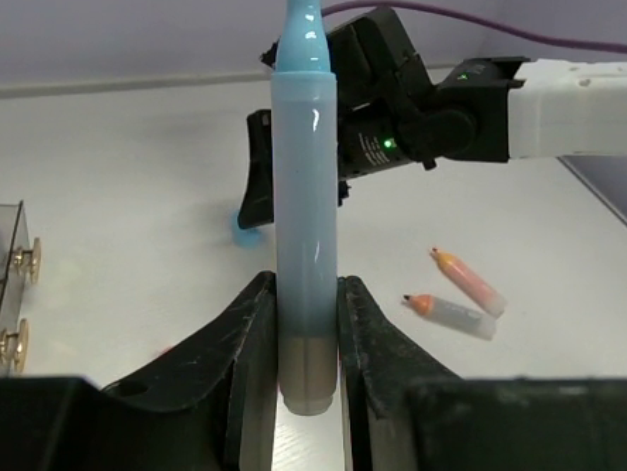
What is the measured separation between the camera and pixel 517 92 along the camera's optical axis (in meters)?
0.360

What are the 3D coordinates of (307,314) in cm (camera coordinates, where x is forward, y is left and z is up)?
(12.3, 0.1, -1.8)

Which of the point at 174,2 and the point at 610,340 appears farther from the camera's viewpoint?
the point at 174,2

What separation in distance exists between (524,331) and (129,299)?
412 millimetres

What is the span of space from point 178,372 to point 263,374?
0.013 metres

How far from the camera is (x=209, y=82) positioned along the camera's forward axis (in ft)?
2.509

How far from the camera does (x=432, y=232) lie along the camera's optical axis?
670 mm

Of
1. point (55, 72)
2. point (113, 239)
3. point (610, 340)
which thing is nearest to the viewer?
point (113, 239)

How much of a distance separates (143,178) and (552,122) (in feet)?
1.383

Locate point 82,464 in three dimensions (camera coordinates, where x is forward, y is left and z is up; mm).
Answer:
(33, 14, -14)

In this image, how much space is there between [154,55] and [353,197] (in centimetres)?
32.6

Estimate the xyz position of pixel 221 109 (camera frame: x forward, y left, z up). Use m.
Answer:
(0.721, 0.120, 0.164)

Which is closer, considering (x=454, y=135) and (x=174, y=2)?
(x=454, y=135)

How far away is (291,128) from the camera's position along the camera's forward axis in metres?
0.116

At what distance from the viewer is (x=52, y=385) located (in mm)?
36

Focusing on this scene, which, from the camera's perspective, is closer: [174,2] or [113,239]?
[113,239]

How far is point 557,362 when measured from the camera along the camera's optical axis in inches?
22.94

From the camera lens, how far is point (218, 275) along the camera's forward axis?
545 mm

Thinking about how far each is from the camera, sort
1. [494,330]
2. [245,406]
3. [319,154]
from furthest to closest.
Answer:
[494,330]
[319,154]
[245,406]

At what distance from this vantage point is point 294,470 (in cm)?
43.5

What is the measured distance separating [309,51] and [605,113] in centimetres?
29.9

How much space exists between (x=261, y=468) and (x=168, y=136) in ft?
2.053

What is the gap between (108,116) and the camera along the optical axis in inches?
25.81
